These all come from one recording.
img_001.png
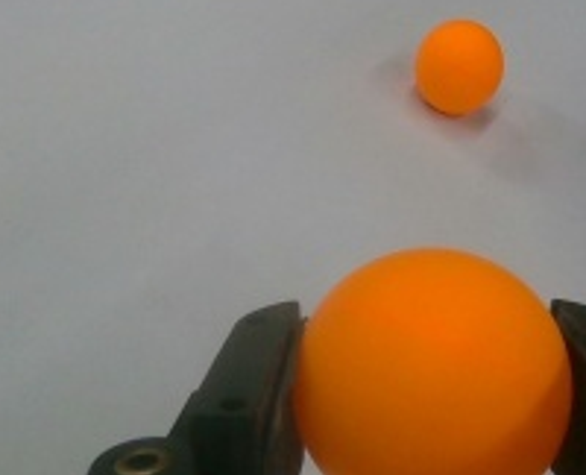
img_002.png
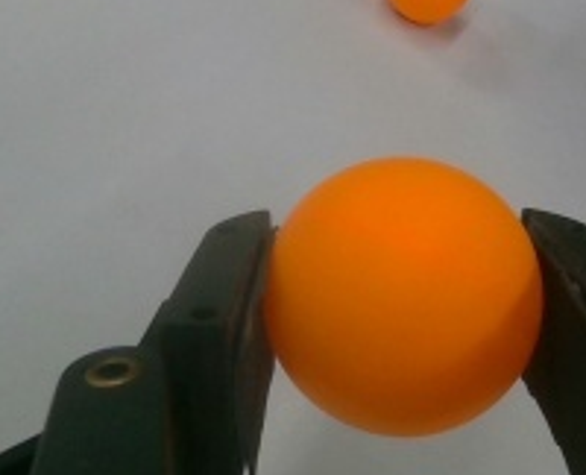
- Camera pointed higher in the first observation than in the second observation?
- yes
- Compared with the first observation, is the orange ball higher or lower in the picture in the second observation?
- higher
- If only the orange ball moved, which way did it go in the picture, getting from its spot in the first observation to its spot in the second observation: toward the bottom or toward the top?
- toward the top
